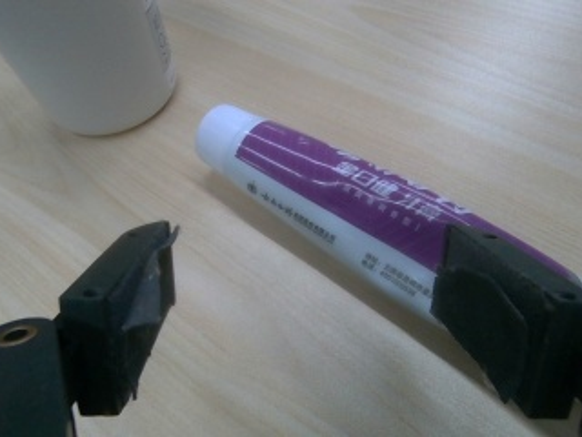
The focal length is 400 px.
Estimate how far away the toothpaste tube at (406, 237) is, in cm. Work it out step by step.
Actual size ≈ 3.5 cm
Opposite edges: (378, 287), (432, 194)
Size in the image = √((432 − 378)² + (287 − 194)²) = 108 px
Distance from the camera = focal length × actual size ÷ size in the image = 400 × 3.5 ÷ 108 = 13.0 cm
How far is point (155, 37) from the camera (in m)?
0.18
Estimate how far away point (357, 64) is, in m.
0.21
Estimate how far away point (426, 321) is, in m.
0.14
